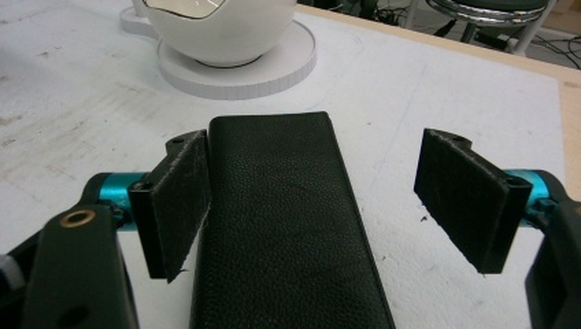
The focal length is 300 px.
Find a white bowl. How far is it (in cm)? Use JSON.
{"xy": [222, 32], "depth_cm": 23.0}
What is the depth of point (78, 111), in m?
0.256
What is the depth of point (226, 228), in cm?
16.4
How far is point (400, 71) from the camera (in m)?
0.307
